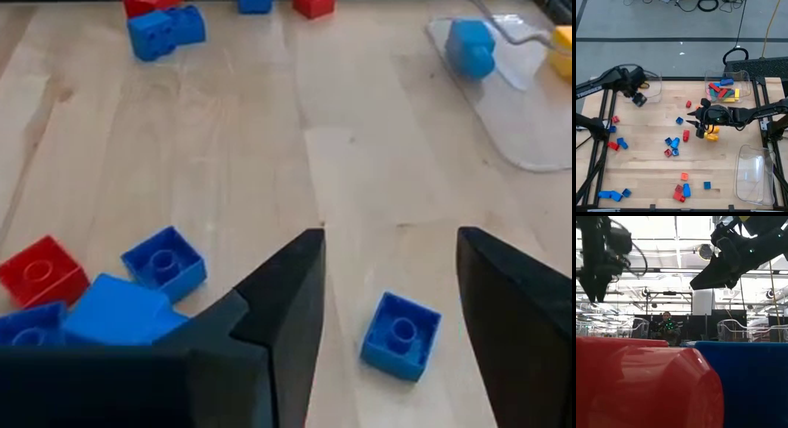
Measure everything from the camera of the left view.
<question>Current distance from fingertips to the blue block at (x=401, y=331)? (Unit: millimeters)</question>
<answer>around 154 mm</answer>
